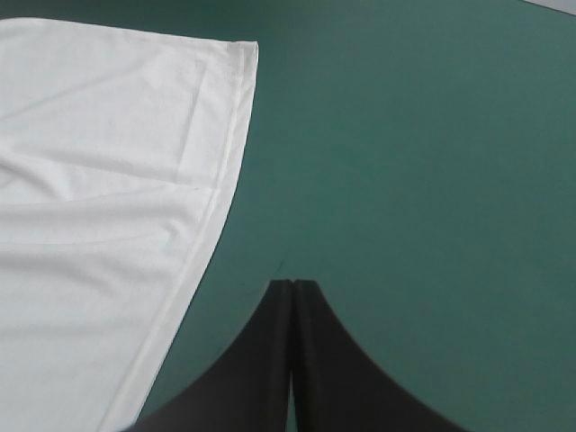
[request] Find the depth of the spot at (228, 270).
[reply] It's about 37.4 centimeters away.
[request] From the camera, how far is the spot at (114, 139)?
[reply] Roughly 41.3 centimeters.
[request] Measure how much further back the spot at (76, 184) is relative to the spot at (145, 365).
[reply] It's 5.3 centimeters deeper.
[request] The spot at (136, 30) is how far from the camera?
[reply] Maybe 47.0 centimeters.
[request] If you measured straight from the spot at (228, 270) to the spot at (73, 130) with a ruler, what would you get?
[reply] approx 19.6 centimeters
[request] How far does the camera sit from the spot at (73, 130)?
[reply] Approximately 41.3 centimeters.
